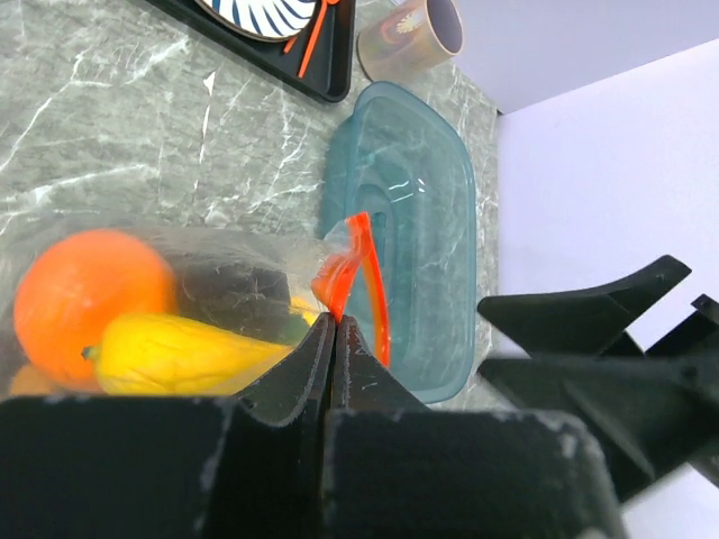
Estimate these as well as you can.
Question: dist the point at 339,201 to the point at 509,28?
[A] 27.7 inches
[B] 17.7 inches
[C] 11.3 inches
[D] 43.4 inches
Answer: B

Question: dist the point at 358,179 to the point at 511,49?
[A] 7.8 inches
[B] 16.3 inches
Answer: B

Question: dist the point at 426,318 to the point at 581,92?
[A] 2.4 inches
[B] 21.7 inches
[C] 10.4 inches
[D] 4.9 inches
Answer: B

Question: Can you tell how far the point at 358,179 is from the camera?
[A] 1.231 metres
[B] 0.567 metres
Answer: B

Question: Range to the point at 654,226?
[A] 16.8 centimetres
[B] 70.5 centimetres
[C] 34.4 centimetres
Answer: B

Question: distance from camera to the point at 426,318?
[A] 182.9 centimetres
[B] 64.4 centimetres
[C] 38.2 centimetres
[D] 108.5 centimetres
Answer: B

